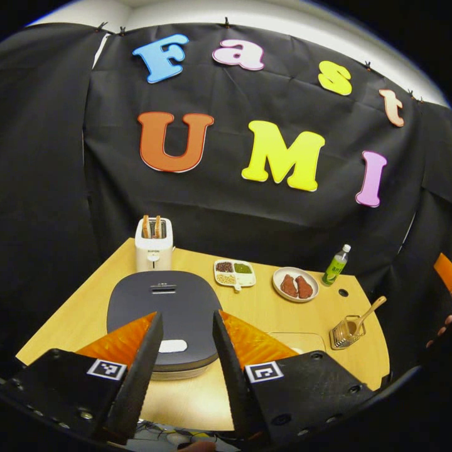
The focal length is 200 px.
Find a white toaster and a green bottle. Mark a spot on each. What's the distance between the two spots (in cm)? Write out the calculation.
White toaster: pixel (155, 248), depth: about 55.2 cm
Green bottle: pixel (339, 261), depth: about 58.3 cm
Difference in the image plane: about 63.3 cm
Depth difference = 58.3 - 55.2 = 3.1 cm
Straight-line distance = sqrt(difference in the image plane^2 + depth difference^2) = sqrt(63.3^2 + 3.1^2) = 63.4 cm
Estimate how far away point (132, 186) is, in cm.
82.4
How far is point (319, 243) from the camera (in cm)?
78.8
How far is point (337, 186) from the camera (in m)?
0.684
